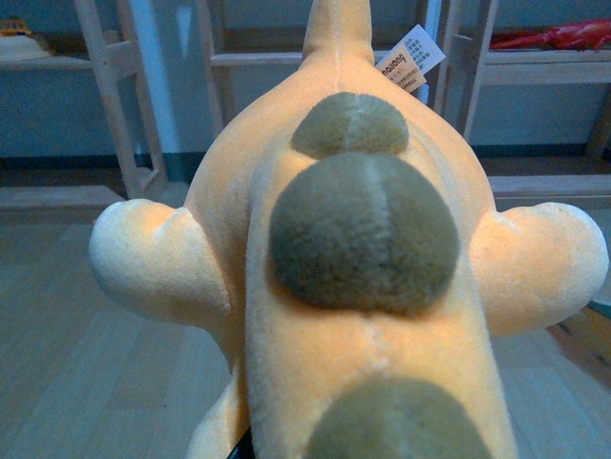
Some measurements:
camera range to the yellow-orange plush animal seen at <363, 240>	0.049 metres
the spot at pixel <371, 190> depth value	0.051 metres
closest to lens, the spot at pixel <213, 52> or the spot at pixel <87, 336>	the spot at pixel <87, 336>
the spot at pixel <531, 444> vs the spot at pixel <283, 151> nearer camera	the spot at pixel <283, 151>
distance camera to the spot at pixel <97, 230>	0.126 metres
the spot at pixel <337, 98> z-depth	0.068 metres
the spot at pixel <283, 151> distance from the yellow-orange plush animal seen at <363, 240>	0.033 metres
